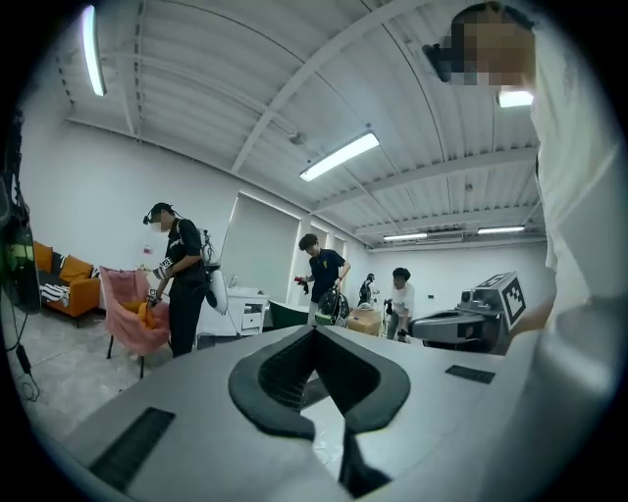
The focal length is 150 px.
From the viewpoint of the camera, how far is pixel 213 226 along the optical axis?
93.72 inches

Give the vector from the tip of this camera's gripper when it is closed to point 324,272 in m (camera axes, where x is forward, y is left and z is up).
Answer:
(1.878, -0.118, -0.241)

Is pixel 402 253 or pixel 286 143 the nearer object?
pixel 286 143

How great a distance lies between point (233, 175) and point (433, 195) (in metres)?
4.051

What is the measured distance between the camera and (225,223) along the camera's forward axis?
2.540 metres

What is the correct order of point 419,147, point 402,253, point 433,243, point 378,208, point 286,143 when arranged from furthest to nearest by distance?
point 402,253 > point 433,243 > point 378,208 > point 286,143 > point 419,147

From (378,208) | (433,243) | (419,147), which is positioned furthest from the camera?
(433,243)

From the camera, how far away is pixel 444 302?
363.5 centimetres

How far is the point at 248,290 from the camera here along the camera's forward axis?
249.9cm

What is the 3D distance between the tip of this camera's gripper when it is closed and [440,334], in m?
0.156

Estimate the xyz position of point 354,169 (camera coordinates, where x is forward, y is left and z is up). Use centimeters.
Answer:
(224.3, -66.1, 135.9)

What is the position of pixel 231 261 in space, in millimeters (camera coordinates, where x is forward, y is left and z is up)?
(2613, 1608, -209)

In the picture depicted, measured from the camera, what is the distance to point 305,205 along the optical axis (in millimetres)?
3514

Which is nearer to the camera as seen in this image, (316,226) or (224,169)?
(224,169)

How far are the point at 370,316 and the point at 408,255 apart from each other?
10.132ft

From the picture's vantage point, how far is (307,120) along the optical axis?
148.0 centimetres

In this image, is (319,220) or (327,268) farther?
(319,220)

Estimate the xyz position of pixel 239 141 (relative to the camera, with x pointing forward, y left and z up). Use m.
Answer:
(1.885, 1.189, 1.728)

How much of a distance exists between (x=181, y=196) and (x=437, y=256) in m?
6.742

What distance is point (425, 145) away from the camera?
4.741ft

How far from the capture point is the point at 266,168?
252.6cm

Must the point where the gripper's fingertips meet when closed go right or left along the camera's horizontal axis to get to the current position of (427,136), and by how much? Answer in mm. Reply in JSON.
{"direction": "right", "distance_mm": 1395}

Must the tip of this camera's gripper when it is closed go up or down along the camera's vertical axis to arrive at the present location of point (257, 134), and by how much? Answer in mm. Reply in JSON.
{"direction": "up", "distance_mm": 1570}

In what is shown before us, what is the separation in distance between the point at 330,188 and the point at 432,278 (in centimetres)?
431.8

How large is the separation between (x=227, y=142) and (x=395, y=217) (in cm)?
407.6

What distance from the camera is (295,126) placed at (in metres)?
1.509

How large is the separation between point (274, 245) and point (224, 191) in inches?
60.91
